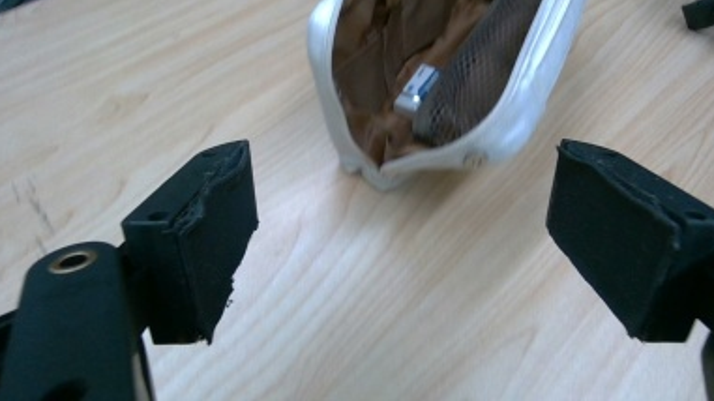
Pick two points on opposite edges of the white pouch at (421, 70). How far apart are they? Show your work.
True span ≈ 12.2 cm
Endpoints: (313, 70), (559, 70)
Span in the image = 559 − 313 = 246 px
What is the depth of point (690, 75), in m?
0.307
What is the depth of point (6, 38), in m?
0.336
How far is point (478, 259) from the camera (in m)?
0.225
